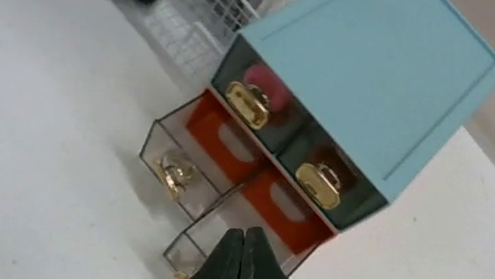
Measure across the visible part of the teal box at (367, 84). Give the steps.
Physical size: about 15.9 cm
Edge pixels: (293, 2), (432, 156)
Size in the image = sqrt((432 - 293)^2 + (156 - 2)^2) = 207 px
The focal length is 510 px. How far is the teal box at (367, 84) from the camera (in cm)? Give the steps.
Depth = focal length * physical size / size in the image = 510 * 15.9 / 207 = 39.2 cm
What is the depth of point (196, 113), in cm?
45.8
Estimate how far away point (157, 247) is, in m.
0.427
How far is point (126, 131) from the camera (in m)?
0.457
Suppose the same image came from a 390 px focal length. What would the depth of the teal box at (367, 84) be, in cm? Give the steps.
Depth = focal length * physical size / size in the image = 390 * 15.9 / 207 = 30.0 cm
